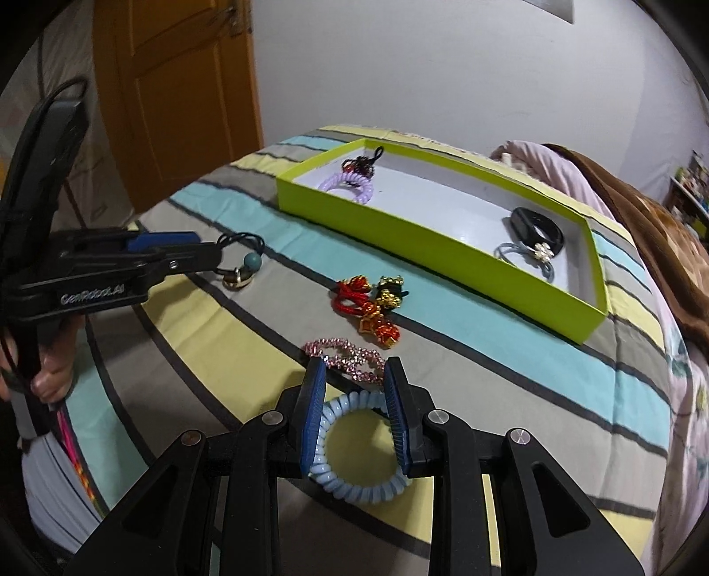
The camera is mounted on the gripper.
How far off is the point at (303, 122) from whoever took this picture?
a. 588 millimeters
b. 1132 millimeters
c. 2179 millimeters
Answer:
b
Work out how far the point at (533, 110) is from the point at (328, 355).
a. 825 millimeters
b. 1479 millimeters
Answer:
b
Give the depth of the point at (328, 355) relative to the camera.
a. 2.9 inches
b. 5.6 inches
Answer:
b
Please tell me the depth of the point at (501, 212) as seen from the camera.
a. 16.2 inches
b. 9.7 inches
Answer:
b
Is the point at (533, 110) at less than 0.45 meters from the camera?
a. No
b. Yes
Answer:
a
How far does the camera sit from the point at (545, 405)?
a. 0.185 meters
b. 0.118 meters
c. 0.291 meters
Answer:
b
